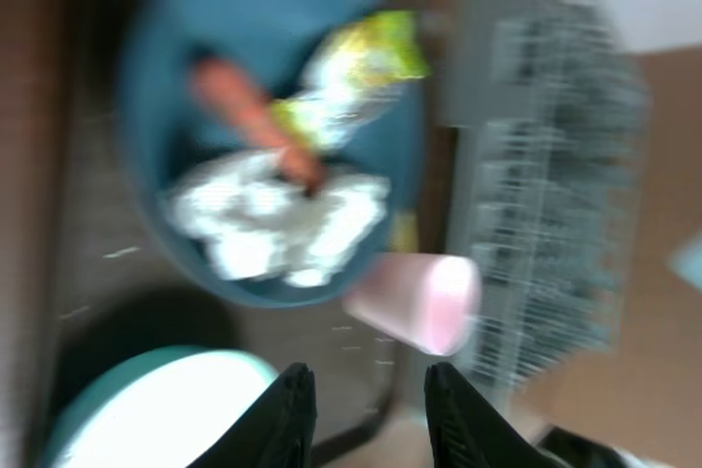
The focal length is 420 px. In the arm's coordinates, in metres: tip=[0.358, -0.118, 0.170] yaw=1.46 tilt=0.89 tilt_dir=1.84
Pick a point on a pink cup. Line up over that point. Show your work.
Pink cup: at (416, 298)
Spot straight below the gripper: (95, 260)
Offset right in the picture ~ 0.173 m
Offset up in the picture ~ -0.044 m
Picture right, in the arm's axes = (cos(yaw), sin(yaw)) = (cos(1.46), sin(1.46)) = (0.111, 0.994)
Picture up, in the arm's axes = (-sin(yaw), cos(yaw)) = (-0.994, 0.111)
Move = offset right * picture right + offset up * picture up = 0.173 * (0.111, 0.994) + (-0.044) * (-0.994, 0.111) = (0.063, 0.167) m
New position = tip + move = (0.358, -0.118) + (0.063, 0.167) = (0.421, 0.049) m
Length of the move = sqrt(0.063**2 + 0.167**2) = 0.178 m
Lined up already (within 0.02 m)? 0.178 >= 0.02, so no
